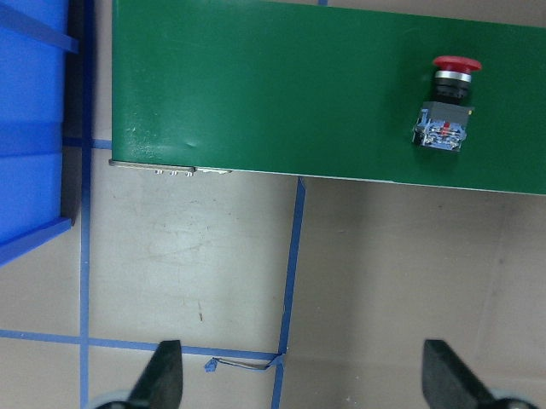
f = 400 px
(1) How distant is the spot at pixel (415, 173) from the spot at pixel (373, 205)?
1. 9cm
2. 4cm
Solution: 1
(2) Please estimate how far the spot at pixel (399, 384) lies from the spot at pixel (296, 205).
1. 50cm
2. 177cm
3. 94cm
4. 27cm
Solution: 4
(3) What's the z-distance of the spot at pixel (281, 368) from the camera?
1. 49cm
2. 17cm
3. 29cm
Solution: 1
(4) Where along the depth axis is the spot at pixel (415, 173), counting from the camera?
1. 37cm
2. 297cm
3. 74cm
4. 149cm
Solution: 1
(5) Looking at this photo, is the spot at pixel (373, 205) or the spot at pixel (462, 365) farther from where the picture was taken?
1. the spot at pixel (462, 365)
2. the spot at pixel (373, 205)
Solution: 2
